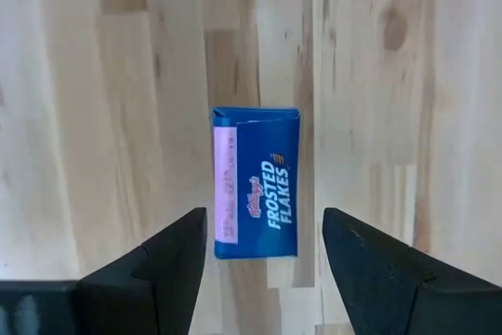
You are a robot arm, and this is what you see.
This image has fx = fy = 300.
- claw alignment to the blue cereal box @ column 255, row 131 (millimeters; count right and up as positive): (-4, 26)
- the blue cereal box @ column 255, row 131 forward offset from the jaw tips along the gripper's axis (millimeters): 34
